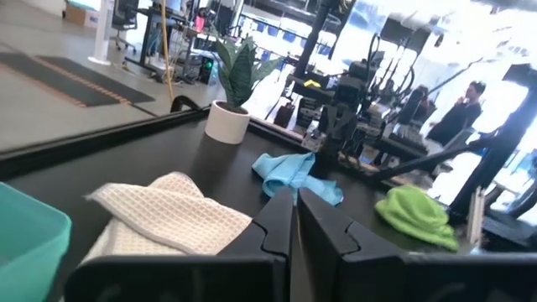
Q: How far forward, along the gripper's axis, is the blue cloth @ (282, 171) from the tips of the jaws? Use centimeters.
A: 37.4
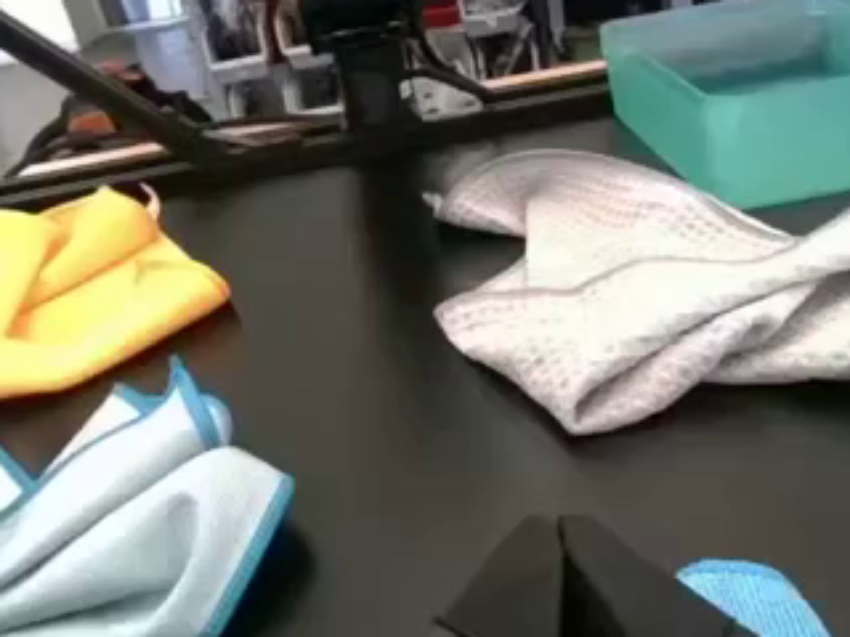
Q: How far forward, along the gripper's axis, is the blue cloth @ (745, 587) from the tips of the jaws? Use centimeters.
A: 9.3
